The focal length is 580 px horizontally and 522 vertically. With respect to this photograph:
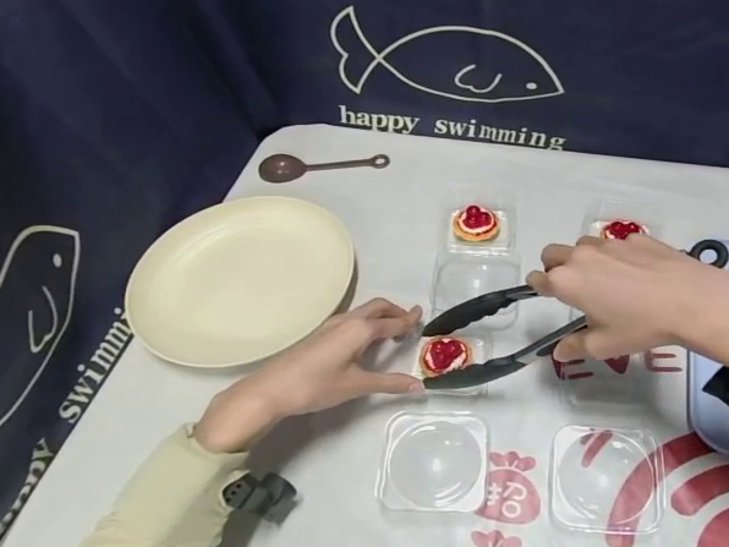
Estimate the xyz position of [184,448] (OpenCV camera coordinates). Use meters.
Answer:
(-0.101, 0.113, 0.374)

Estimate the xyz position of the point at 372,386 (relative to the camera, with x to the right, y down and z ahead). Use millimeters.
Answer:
(7, 91, 430)

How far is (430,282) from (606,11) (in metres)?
0.294

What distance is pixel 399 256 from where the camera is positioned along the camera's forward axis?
21.92 inches

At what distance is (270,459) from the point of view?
1.527 feet

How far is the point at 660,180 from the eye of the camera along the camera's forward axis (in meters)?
0.543

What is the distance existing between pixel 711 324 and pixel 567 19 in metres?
0.320

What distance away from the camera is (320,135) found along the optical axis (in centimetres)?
68.2

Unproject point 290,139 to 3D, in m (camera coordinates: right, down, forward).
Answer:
(-0.082, -0.170, 0.695)

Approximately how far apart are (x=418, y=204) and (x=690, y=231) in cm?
27.1

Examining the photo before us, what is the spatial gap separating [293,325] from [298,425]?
97mm

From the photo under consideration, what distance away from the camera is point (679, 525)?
0.364 meters

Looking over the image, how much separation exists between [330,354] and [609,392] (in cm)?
22.1

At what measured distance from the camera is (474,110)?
592 mm

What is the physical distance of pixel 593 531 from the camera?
37.8 cm

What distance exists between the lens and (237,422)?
14.83 inches

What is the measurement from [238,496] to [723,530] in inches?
12.60

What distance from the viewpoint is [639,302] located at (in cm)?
28.5
